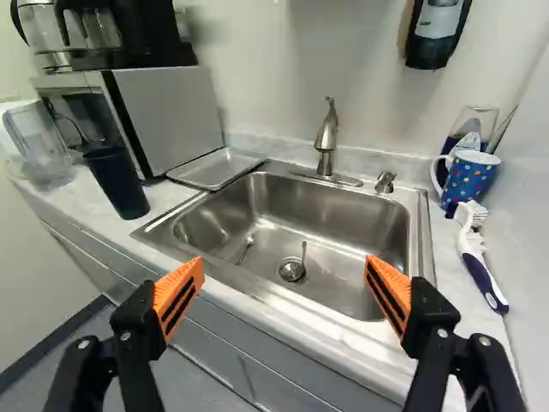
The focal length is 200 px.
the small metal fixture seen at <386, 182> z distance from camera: 597 mm
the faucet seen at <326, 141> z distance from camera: 432 mm
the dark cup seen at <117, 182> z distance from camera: 452 mm
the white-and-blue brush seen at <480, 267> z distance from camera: 351 mm
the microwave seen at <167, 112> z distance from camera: 629 mm
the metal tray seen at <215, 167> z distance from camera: 783 mm
